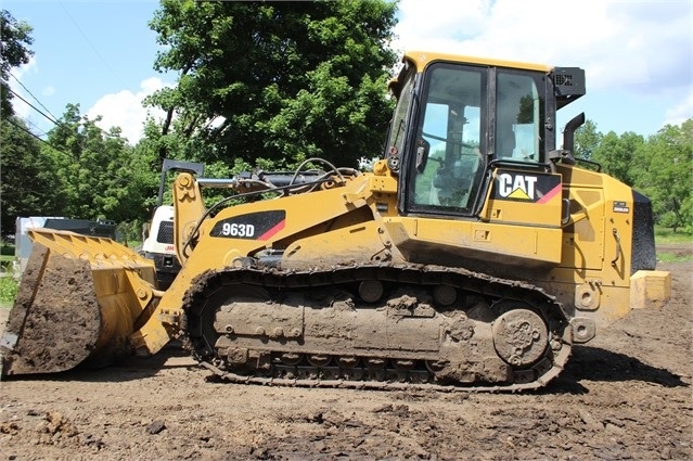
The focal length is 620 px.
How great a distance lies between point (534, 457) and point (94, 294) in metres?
4.14

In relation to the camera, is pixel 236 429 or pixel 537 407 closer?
pixel 236 429

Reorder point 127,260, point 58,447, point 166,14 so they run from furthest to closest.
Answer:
point 166,14 → point 127,260 → point 58,447

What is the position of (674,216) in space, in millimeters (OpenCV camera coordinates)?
(32000, -1377, 60938)

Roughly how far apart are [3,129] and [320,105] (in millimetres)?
25032

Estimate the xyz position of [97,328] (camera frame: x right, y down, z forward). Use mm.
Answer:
(-2348, 919, 5871)

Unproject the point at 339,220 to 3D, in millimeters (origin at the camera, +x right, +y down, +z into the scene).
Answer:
(-67, -100, 6418)

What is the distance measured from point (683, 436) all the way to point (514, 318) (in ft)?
5.45

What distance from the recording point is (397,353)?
5.91 metres

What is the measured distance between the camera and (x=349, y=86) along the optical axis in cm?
1466

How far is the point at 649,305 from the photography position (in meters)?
6.06

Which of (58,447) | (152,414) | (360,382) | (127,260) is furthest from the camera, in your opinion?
(127,260)

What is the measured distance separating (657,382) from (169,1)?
1288 cm

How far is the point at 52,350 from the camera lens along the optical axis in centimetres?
591

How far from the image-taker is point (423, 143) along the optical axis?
239 inches

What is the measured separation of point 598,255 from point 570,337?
0.94 m

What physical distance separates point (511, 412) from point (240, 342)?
2570 mm

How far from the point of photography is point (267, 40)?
15023 millimetres

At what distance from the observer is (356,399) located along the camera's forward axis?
5500 mm

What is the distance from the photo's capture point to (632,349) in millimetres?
8680

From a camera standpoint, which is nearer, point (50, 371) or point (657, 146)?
point (50, 371)

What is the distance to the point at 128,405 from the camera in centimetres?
517
